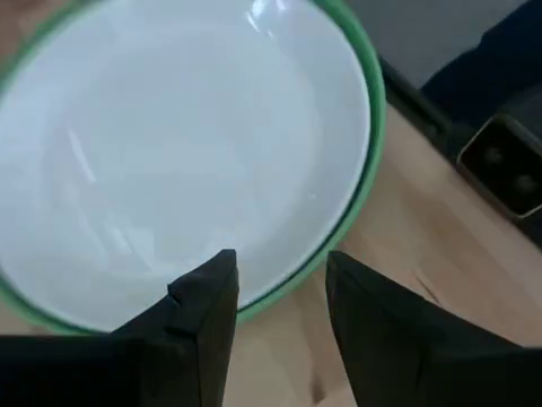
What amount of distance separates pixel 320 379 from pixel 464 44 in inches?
8.63

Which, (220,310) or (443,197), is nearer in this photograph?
(220,310)

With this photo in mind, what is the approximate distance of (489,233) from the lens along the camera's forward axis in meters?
0.201

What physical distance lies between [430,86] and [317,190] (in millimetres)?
107

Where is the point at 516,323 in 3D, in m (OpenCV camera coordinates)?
(0.117, 0.058, 0.184)

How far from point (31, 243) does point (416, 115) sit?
24.0 cm

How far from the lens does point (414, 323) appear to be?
0.066m

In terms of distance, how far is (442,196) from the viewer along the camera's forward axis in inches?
8.31

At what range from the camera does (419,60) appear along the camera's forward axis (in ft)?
0.789

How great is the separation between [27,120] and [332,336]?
227mm

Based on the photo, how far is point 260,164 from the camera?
21.5cm

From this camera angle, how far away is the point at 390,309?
72mm

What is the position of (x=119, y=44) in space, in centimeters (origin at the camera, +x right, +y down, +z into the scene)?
(-10.1, -10.6, 23.5)

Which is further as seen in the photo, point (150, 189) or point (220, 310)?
point (150, 189)

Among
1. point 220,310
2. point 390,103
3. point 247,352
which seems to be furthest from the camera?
point 390,103

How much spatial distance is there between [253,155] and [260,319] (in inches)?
3.67

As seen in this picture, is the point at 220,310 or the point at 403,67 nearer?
the point at 220,310

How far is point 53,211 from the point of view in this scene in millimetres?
214

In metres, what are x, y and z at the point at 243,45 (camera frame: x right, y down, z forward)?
(-0.017, -0.097, 0.225)

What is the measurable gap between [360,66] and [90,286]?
18.5 centimetres

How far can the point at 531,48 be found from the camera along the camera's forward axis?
236 mm

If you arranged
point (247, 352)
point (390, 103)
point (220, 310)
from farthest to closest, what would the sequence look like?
point (390, 103)
point (247, 352)
point (220, 310)

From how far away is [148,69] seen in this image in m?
0.235
